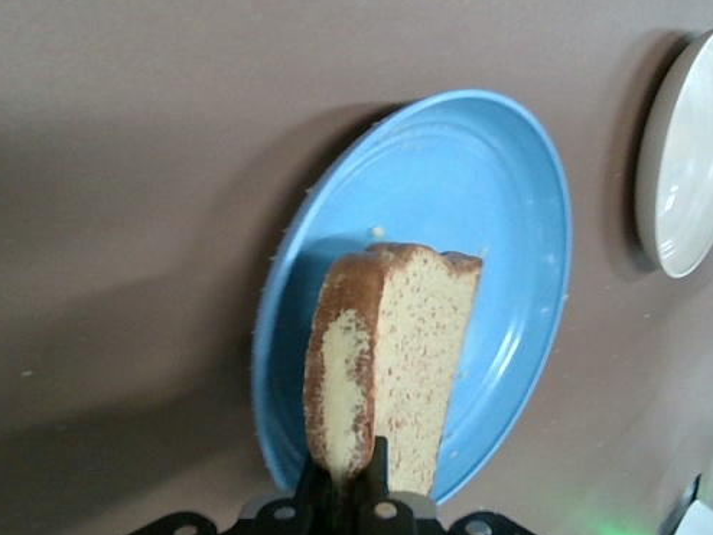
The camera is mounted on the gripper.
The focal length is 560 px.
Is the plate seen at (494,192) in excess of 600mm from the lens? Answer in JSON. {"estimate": false}
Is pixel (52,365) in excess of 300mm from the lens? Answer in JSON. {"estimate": false}
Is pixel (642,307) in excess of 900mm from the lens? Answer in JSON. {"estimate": false}
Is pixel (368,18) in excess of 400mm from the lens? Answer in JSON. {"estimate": false}
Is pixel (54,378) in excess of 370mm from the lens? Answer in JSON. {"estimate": false}
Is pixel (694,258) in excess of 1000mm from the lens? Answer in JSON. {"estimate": false}
